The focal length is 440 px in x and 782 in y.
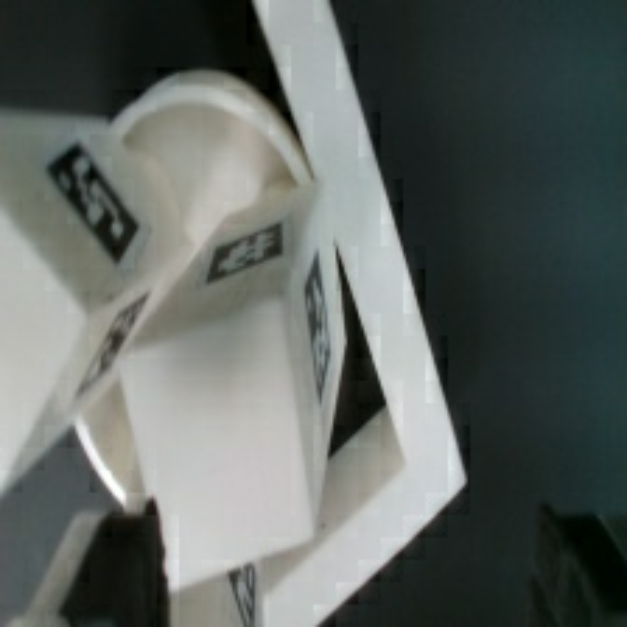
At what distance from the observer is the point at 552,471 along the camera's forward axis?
0.230 meters

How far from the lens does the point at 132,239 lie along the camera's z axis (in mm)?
123

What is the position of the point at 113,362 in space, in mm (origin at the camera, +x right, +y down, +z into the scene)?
(-64, 9, 138)

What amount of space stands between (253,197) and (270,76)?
27 millimetres

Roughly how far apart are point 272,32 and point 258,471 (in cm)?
8.1

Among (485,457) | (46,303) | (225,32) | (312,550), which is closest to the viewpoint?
(46,303)

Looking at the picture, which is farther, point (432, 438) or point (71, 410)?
point (432, 438)

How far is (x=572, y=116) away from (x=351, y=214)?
4.21 inches

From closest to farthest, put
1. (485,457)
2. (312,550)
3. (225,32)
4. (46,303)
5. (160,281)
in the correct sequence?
1. (46,303)
2. (160,281)
3. (225,32)
4. (312,550)
5. (485,457)

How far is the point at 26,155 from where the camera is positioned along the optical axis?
0.327 ft

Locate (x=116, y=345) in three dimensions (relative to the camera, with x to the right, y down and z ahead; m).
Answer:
(-0.059, 0.006, 0.129)

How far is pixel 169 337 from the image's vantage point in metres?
0.093

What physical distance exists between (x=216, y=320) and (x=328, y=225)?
0.064 meters

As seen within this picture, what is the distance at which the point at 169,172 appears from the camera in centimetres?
16.7

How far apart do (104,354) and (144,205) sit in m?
0.032

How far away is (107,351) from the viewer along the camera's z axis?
0.405 ft

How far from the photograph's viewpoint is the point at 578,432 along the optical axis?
22.7 centimetres

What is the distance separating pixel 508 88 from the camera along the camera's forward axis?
18.5 cm

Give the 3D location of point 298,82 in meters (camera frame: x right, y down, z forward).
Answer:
(-0.007, -0.042, 0.145)

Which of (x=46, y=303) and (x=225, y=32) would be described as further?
(x=225, y=32)

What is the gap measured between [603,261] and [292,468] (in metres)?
0.178

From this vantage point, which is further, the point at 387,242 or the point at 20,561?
the point at 20,561

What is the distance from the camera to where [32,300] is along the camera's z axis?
89 millimetres
